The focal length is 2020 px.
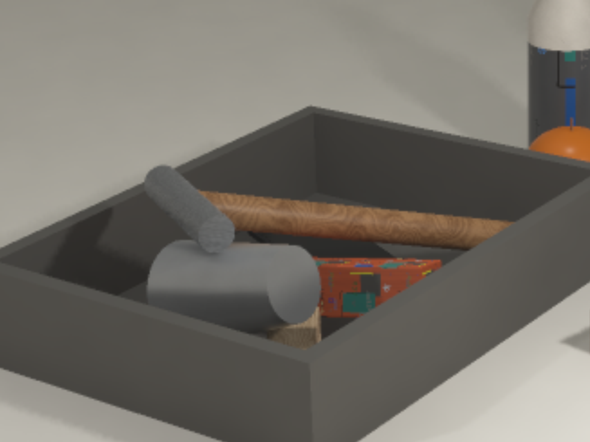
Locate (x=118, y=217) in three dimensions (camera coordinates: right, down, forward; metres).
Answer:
(-0.133, -0.003, 1.516)

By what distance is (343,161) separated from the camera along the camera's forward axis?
168.8 centimetres

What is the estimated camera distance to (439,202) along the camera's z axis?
5.379ft

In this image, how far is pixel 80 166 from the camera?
181.1cm

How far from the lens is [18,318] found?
1401 millimetres

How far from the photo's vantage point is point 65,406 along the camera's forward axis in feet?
4.499

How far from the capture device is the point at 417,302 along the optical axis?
4.371ft

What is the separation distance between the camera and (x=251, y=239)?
1627 millimetres

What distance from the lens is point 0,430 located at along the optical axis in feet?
4.408

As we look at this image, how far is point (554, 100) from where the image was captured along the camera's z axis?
1682mm
